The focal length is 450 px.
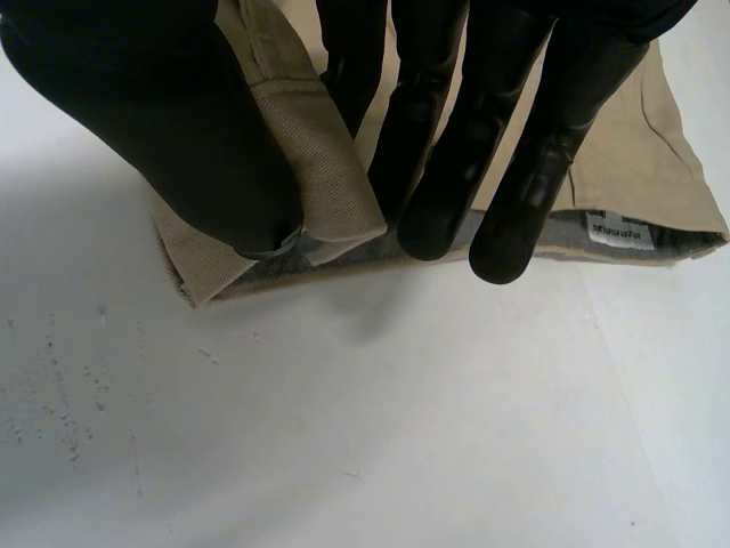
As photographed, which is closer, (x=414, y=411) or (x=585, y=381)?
(x=414, y=411)

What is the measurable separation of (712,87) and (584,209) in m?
0.314

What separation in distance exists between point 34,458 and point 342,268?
0.349 feet

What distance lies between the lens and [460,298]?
0.197 meters

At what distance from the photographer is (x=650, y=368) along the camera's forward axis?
0.258 meters

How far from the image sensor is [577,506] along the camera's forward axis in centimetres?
20.2

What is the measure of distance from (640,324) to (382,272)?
0.181 m

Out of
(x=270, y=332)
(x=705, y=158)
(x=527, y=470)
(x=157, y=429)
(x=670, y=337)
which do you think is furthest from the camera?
(x=705, y=158)

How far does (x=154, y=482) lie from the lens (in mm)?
124

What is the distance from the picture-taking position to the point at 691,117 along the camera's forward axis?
0.388 m

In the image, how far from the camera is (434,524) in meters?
0.163

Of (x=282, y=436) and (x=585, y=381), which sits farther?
(x=585, y=381)

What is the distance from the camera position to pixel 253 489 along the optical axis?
136 millimetres

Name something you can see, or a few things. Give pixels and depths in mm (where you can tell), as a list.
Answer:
- folded-over waistband (332, 194)
- white label (616, 232): 274 mm

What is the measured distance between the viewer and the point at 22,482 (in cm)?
11.1

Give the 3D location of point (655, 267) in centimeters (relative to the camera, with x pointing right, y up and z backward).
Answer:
(19.1, 0.2, -29.0)

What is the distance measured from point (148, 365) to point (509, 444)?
14.6 cm

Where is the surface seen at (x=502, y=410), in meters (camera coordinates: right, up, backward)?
(0.061, -0.060, -0.193)
